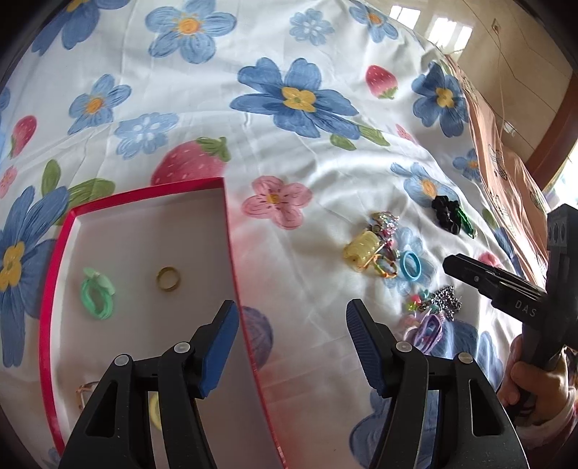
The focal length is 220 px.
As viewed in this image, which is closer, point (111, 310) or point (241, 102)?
point (111, 310)

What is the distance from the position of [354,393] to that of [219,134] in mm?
362

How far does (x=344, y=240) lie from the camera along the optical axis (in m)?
0.243

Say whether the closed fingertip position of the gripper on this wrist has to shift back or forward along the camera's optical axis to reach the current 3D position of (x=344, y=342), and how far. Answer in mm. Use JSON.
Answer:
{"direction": "forward", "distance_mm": 44}

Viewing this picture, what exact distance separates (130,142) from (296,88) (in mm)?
347

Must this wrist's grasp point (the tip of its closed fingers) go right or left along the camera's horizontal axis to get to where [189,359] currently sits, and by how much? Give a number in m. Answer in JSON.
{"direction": "left", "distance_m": 0.037}

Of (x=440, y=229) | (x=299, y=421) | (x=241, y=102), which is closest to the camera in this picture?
(x=299, y=421)

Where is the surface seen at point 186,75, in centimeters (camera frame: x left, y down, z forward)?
(20.6, -33.3, 29.7)

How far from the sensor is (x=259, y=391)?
119 mm

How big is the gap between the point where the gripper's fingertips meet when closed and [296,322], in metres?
0.057

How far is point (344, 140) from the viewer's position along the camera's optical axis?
375 mm

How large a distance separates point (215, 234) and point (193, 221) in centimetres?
3.1

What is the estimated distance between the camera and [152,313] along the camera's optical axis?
0.157 m

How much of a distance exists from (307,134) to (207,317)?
0.322 m

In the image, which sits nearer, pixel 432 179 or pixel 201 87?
pixel 201 87

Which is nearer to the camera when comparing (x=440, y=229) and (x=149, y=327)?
(x=149, y=327)

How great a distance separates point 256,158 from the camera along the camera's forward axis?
281mm

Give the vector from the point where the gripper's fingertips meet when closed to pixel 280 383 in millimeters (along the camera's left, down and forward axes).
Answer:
(9, 68, 15)

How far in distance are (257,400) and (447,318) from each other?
225 mm

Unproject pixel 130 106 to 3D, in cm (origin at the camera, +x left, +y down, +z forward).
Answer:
(29.6, -25.6, 26.2)

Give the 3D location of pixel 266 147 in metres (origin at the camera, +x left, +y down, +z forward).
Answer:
(0.039, -0.144, 0.297)

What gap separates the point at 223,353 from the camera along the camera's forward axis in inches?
3.26

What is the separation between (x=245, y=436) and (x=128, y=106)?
1.636ft

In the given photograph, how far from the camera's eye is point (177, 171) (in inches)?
9.89

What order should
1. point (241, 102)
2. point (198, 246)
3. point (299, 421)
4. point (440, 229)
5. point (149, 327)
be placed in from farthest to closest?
point (241, 102) > point (440, 229) > point (198, 246) > point (149, 327) > point (299, 421)

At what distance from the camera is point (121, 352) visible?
13.1cm

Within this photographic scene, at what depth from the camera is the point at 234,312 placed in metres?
0.102
